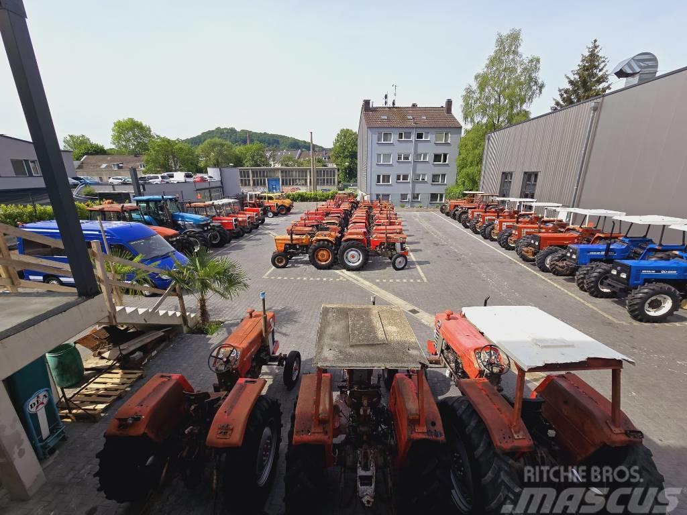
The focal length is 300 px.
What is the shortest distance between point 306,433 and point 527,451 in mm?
2122

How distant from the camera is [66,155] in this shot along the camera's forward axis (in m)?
23.8

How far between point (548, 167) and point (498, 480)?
1937cm

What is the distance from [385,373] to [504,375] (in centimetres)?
249

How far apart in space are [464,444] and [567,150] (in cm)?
1810

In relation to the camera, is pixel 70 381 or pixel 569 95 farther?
pixel 569 95

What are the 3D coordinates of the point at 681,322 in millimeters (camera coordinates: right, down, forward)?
(8407, 1611, 7512)

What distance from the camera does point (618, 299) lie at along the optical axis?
29.1 ft

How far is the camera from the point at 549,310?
8148 millimetres

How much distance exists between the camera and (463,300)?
888cm

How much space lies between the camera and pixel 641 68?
13.4 metres

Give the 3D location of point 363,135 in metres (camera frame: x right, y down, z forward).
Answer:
(2.31, -14.29, 35.22)

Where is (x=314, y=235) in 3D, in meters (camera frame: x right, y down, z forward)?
(-1.17, -0.90, 12.10)

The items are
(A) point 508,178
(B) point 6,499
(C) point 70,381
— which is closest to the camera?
(B) point 6,499

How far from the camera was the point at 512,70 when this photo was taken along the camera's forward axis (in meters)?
26.5

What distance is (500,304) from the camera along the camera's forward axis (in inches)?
332

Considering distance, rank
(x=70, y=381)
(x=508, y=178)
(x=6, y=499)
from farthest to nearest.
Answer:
1. (x=508, y=178)
2. (x=70, y=381)
3. (x=6, y=499)

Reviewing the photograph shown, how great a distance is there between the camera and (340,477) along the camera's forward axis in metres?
3.43

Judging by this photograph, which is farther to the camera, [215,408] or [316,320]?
[316,320]

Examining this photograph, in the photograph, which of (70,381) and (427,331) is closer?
(70,381)

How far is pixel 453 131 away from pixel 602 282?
25694 millimetres

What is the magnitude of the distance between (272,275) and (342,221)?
648cm

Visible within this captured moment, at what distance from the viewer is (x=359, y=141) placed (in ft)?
128
